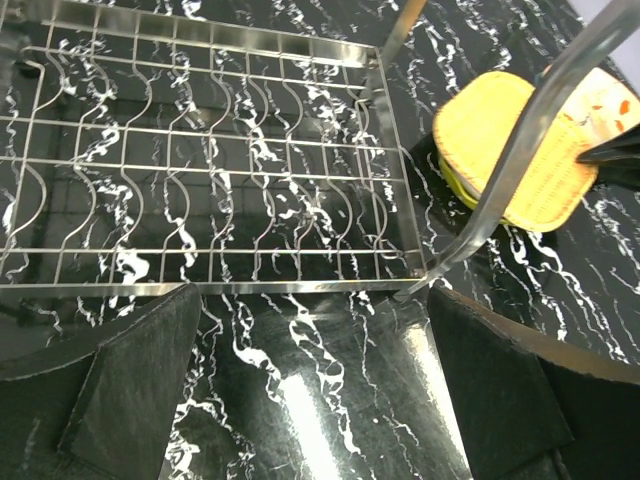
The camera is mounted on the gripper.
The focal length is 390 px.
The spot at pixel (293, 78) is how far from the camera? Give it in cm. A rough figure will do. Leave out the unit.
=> 50
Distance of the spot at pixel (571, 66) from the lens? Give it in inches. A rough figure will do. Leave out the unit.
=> 8
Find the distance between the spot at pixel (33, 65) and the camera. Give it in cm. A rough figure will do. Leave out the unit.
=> 41
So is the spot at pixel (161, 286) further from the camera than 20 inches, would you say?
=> No.
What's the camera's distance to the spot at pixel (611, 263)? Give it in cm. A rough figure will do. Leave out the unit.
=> 52
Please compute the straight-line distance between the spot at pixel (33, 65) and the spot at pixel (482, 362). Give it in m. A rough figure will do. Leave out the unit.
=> 0.52
